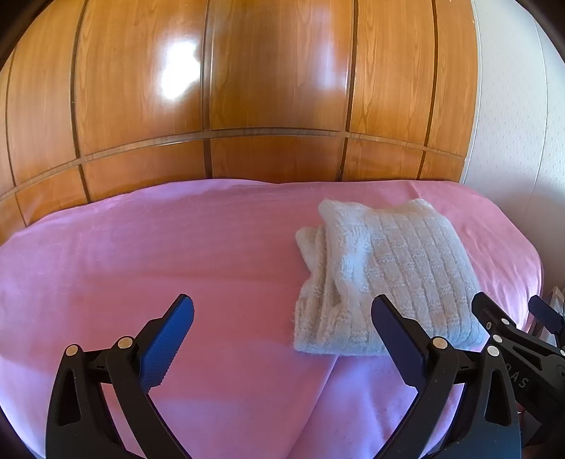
Operator: Estimate depth: the spot at 166,225. A rough figure will do.
Robot: 36cm.
Operator: Which one is farther, camera-wise: the spot at 199,69 or the spot at 310,128?
Robot: The spot at 310,128.
Operator: Find the real distance, not the image one, between the spot at 248,166 and the spot at 170,159. A rough figure will do.
Robot: 21cm.
Operator: camera to the spot at 170,159 distance pls
A rough figure will do.
Robot: 49cm.
Operator: From the spot at 166,225, how far is the spot at 199,69? A rough figure will do.
Robot: 38cm.
Operator: What's the distance from my viewpoint to the spot at 203,249? A rough figure will do.
Robot: 31cm.
